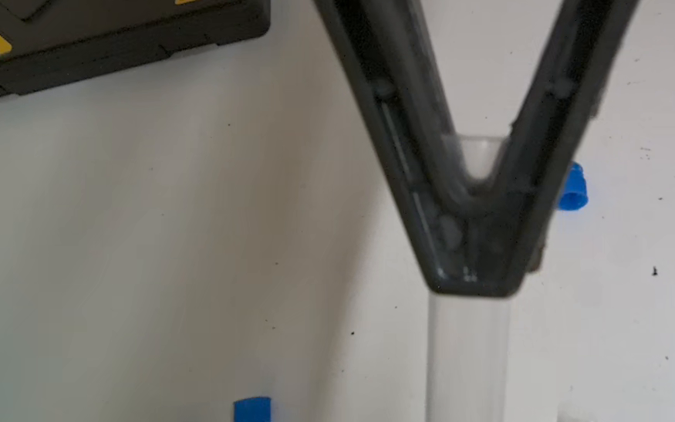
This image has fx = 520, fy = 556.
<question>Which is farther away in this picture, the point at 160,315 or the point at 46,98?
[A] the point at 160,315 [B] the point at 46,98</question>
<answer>[B]</answer>
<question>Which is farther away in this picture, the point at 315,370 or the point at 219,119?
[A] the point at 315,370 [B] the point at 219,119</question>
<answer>[B]</answer>
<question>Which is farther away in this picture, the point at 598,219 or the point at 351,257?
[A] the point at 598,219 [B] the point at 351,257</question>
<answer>[B]</answer>
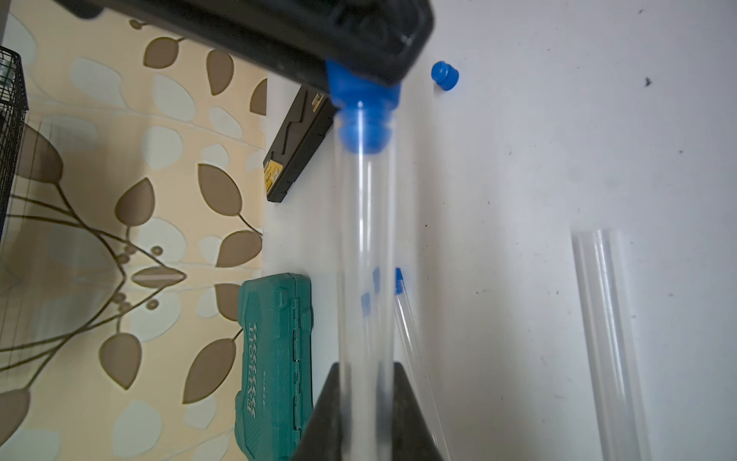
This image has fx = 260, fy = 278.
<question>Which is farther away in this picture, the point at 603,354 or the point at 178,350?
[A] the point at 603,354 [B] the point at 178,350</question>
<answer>[B]</answer>
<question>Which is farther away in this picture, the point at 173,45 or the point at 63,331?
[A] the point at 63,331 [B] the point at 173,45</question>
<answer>[B]</answer>
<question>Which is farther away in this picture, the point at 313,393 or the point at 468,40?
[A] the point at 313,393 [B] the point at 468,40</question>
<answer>[A]</answer>
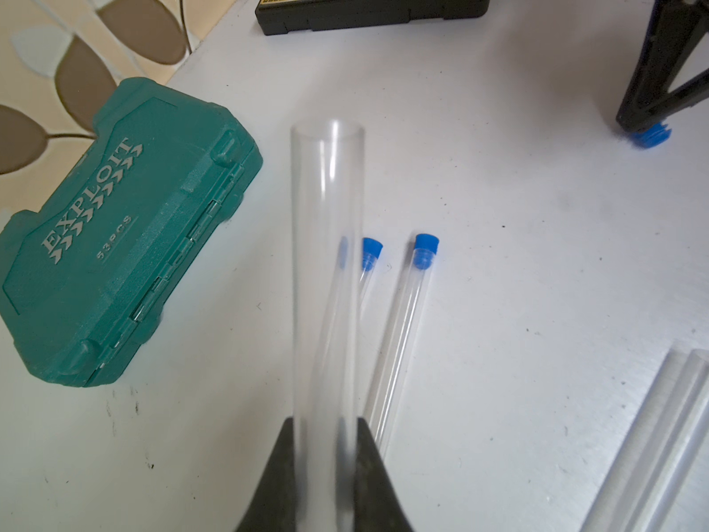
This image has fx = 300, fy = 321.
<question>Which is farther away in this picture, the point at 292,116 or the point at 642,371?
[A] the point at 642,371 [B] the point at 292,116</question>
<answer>[B]</answer>
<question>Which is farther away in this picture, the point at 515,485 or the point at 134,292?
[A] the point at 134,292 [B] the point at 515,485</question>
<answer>[A]</answer>
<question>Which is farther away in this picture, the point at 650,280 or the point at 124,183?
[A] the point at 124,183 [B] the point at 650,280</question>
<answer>[A]</answer>
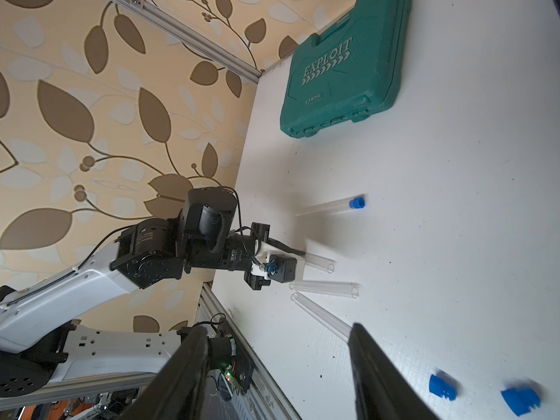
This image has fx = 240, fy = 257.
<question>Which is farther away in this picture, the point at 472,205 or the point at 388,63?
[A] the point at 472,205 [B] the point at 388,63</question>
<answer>[B]</answer>
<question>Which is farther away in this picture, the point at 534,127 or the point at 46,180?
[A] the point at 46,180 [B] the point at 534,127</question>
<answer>[A]</answer>
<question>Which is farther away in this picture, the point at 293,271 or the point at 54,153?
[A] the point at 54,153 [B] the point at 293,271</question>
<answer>[A]</answer>
